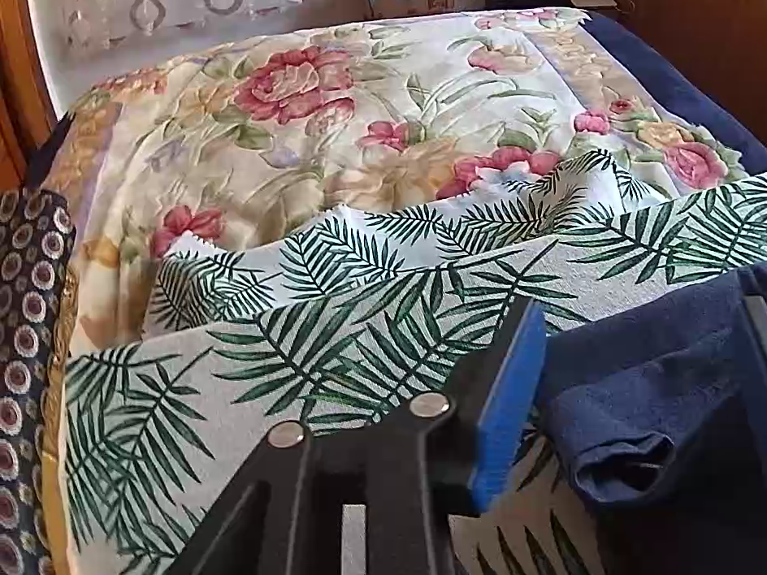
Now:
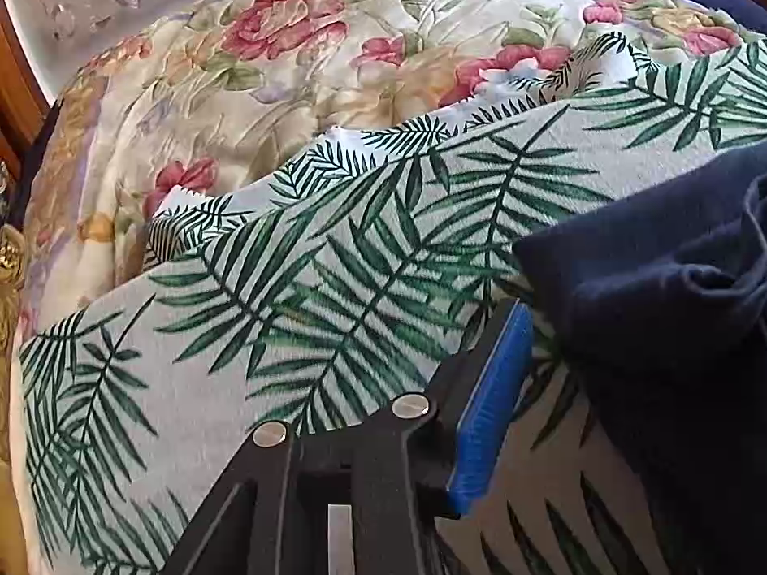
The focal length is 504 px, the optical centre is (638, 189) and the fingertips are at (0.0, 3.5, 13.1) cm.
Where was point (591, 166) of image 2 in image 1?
[571, 292]
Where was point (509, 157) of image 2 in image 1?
[510, 279]
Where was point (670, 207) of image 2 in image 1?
[629, 330]
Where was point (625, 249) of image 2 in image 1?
[594, 363]
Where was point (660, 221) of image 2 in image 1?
[620, 341]
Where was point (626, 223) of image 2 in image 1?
[596, 341]
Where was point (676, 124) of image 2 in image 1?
[640, 261]
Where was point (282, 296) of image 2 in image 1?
[330, 365]
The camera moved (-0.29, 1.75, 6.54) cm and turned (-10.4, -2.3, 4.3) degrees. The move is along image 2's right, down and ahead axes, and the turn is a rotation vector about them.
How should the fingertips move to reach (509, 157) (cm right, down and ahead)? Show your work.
Match in image 1: (510, 279)
Lens distortion: too large to triangulate
Depth ≈ 19.8 cm
Right of the camera = (x − centre x) × depth / focal length = (509 − 638) × 19.8 / 504 = -5.1 cm
Down from the camera = (y − centre y) × depth / focal length = (157 − 189) × 19.8 / 504 = -1.3 cm
From the fingertips = (right, down, depth) − fingertips = (-5.1, -1.3, 19.8) − (0.0, 3.5, 13.1) = (-5.1, -4.8, 6.7) cm
Between the fingers? no
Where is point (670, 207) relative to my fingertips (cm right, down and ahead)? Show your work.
Match in image 1: (629, 330)
Lens distortion: too large to triangulate
Depth ≈ 15.9 cm
Right of the camera = (x − centre x) × depth / focal length = (670 − 638) × 15.9 / 504 = 1.0 cm
Down from the camera = (y − centre y) × depth / focal length = (207 − 189) × 15.9 / 504 = 0.6 cm
From the fingertips = (right, down, depth) − fingertips = (1.0, 0.6, 15.9) − (0.0, 3.5, 13.1) = (1.0, -2.9, 2.8) cm
Between the fingers? no
